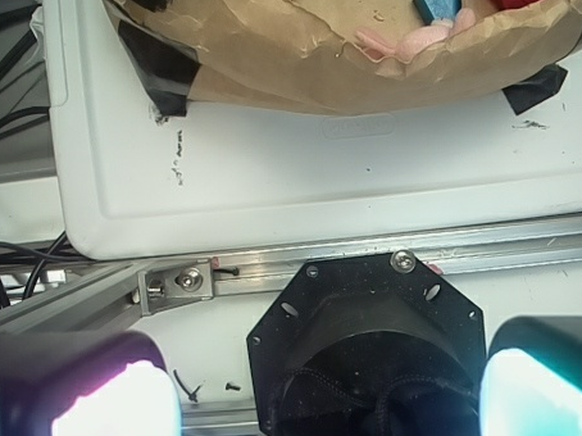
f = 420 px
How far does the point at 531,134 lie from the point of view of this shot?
27.0 centimetres
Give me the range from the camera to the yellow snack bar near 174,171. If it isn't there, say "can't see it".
can't see it
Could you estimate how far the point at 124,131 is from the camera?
29.2 centimetres
